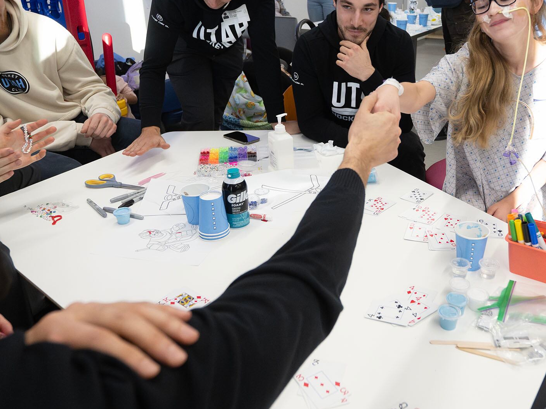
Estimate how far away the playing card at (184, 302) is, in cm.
125.0
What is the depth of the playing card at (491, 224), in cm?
147.9
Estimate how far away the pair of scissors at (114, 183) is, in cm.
190.7
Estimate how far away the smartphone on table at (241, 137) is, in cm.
228.7
